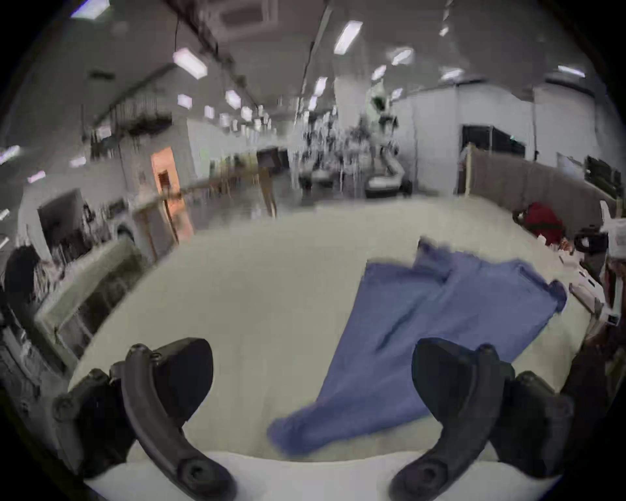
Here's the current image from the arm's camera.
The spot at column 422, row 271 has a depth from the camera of 0.425 meters.
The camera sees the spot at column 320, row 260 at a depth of 0.578 meters.
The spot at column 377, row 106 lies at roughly 1.955 meters from the camera.
